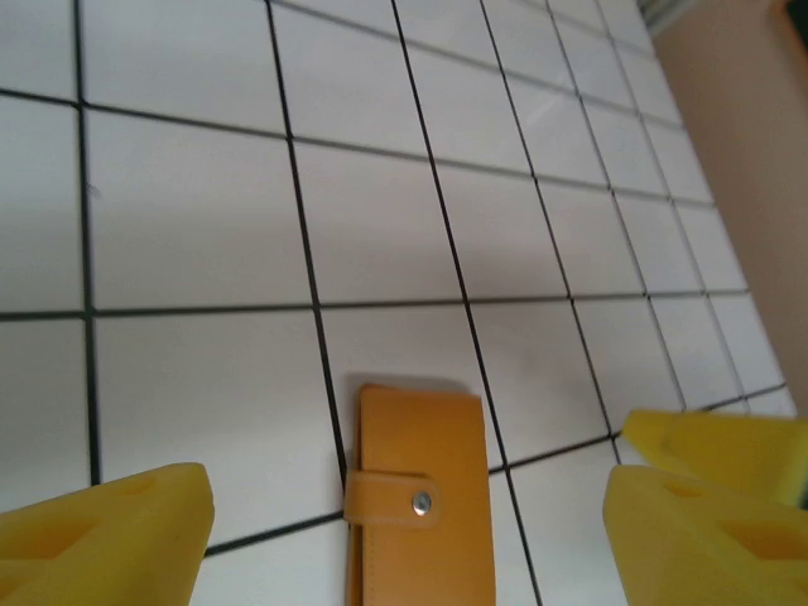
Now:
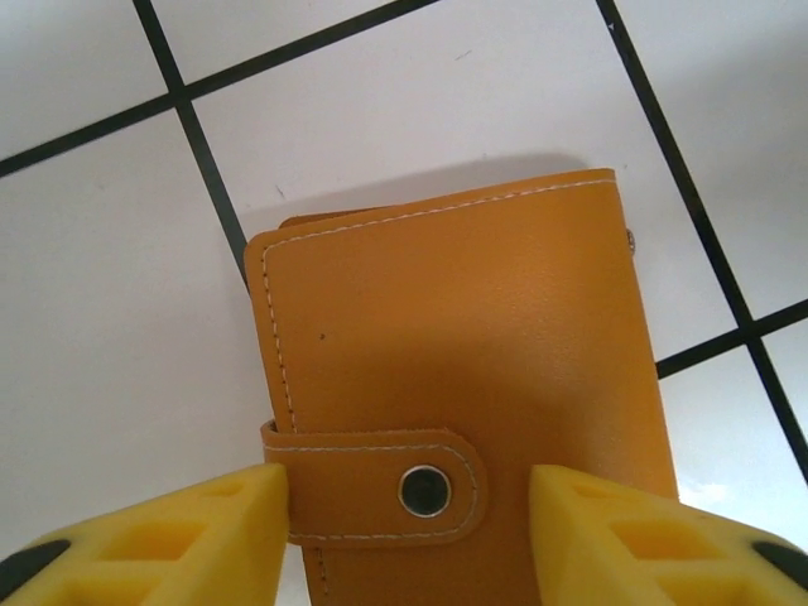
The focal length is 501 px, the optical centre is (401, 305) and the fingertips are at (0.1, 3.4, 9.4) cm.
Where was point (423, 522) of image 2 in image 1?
[420, 516]
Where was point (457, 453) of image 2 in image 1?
[434, 489]
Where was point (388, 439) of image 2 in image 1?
[409, 478]
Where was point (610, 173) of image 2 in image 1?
[479, 397]
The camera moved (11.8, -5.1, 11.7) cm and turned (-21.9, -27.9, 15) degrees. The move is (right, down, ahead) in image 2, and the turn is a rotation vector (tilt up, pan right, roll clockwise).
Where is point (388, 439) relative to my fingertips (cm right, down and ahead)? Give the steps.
In image 1: (409, 478)
Lens distortion: small
Corrected for the turn = (409, 478) rotated by (21.9, 27.9, -15) degrees = (694, 245)
Shift in x = 694 - 388 = 306 px
Pixels from centre = 694 - 401 = 293 px
Depth = (focal length * move right - pixels from centre * move ahead) / shift = (501 * 11.8 - 293 * 11.7) / 306 = (5911.8 - 3428.1) / 306 = 2483.7 / 306 = 8.1 cm
Right of the camera = (x - centre x) * depth / focal length = (388 - 401) * 8.1 / 501 = -0.2 cm
Down from the camera = (y - centre y) * depth / focal length = (439 - 305) * 8.1 / 501 = 2.2 cm
From the fingertips = (right, down, depth) - fingertips = (-0.2, 2.2, 8.1) - (0.1, 3.4, 9.4) = (-0.3, -1.2, -1.3) cm
Between the fingers? maybe
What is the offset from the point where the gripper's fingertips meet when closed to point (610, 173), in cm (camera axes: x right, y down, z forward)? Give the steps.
In image 1: (479, 397)
Lens distortion: small
Corrected for the turn = (479, 397) rotated by (21.9, 27.9, -15) degrees = (779, 131)
Shift in x = 779 - 610 = 169 px
Pixels from centre = 779 - 401 = 378 px
Depth = (focal length * move right - pixels from centre * move ahead) / shift = (501 * 11.8 - 378 * 11.7) / 169 = (5911.8 - 4422.6) / 169 = 1489.2 / 169 = 8.8 cm
Right of the camera = (x - centre x) * depth / focal length = (610 - 401) * 8.8 / 501 = 3.7 cm
Down from the camera = (y - centre y) * depth / focal length = (173 - 305) * 8.8 / 501 = -2.3 cm
From the fingertips = (right, down, depth) - fingertips = (3.7, -2.3, 8.8) - (0.1, 3.4, 9.4) = (3.6, -5.7, -0.6) cm
Between the fingers? no
